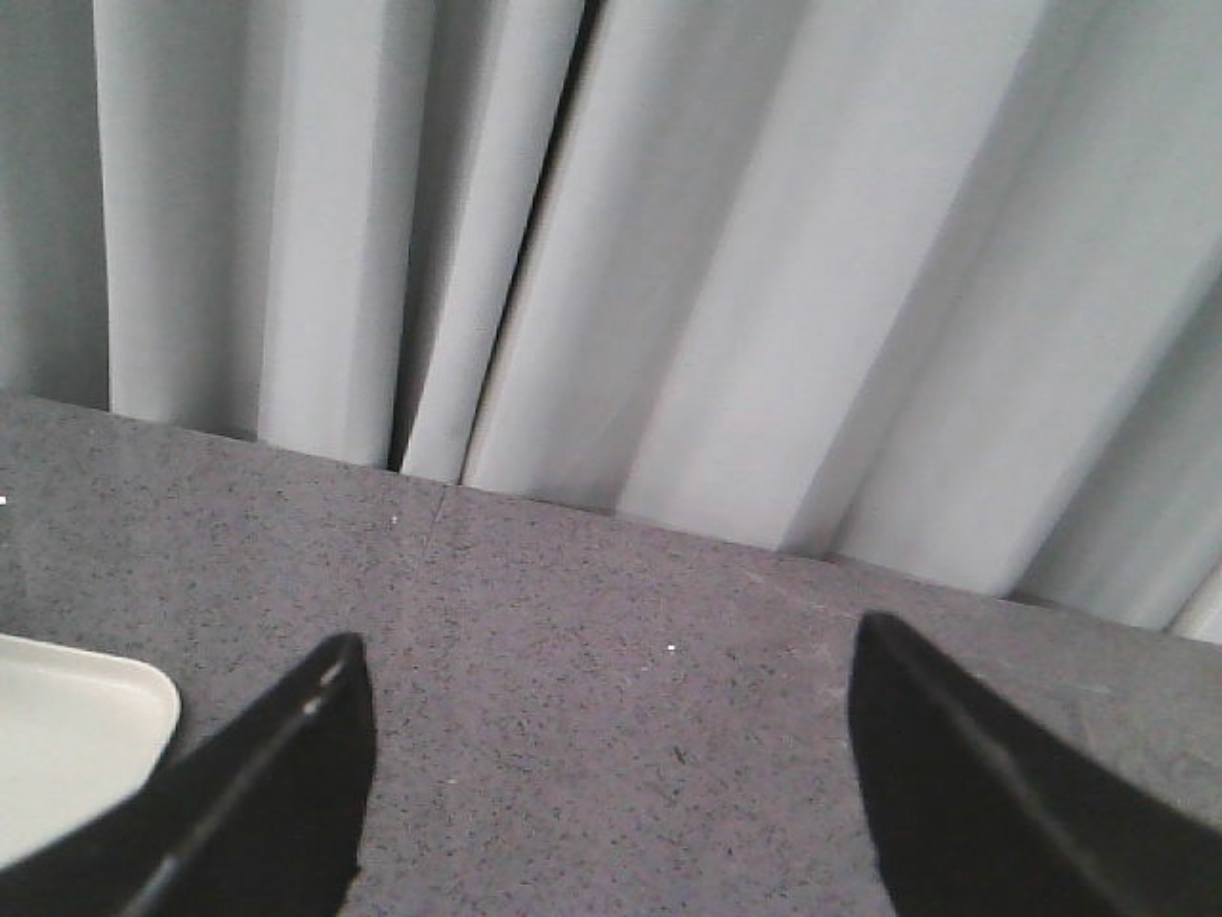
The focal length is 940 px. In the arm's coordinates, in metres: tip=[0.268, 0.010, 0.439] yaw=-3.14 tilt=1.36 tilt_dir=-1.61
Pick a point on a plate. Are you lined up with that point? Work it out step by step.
Plate: pixel (67, 734)
Where the gripper would land if it went straight down: below the image
Offset right in the image: about -0.205 m
Offset up in the image: about 0.212 m
Image right, in the arm's axes = (cos(yaw), sin(yaw)) = (cos(-3.14), sin(-3.14)) = (-1.000, -0.002)
Image up, in the arm's axes = (-sin(yaw), cos(yaw)) = (0.002, -1.000)
Move = offset right * image right + offset up * image up = -0.205 * (-1.000, -0.002) + 0.212 * (0.002, -1.000) = (0.205, -0.212) m
New position = tip + move = (0.268, 0.010) + (0.205, -0.212) = (0.473, -0.202) m
Length of the move = sqrt(0.205^2 + (-0.212)^2) = 0.295 m
Lined up (within 0.02 m)? 0.295 >= 0.02, so no
